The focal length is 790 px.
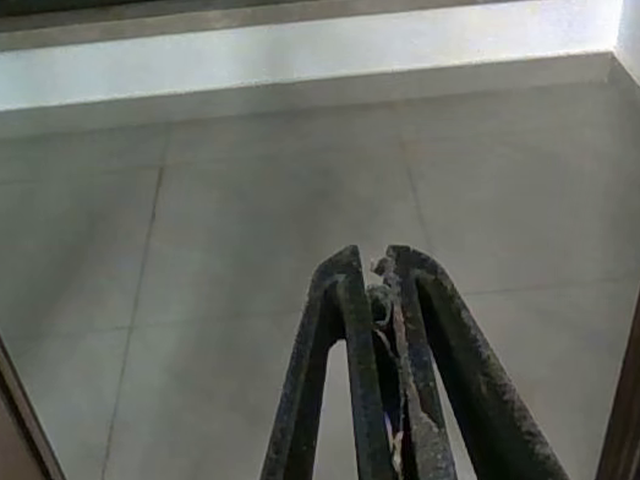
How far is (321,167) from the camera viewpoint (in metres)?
1.966

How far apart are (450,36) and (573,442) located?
4.255 ft

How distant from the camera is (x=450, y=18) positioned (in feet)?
7.244

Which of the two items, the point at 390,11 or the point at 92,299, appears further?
the point at 390,11

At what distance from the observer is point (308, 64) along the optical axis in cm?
226.6

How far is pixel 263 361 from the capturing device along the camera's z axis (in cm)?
149.1

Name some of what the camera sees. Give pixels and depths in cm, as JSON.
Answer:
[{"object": "balcony floor", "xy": [286, 207], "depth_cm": 185.5}]

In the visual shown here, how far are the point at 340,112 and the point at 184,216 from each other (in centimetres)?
54.7

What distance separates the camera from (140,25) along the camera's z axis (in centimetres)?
218.7

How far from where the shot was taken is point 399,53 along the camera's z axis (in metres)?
2.262

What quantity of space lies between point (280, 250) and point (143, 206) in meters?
0.378

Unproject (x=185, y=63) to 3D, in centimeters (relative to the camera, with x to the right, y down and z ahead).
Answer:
(-37.7, -49.0, 224.4)

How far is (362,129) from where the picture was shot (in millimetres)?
2074

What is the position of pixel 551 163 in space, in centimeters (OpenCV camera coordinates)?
(55.2, -18.1, 191.2)

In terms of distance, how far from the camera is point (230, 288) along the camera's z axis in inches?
65.03

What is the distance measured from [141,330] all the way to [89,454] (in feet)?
0.992

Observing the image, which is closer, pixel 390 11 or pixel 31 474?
pixel 31 474

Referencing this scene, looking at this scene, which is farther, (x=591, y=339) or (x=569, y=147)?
(x=569, y=147)
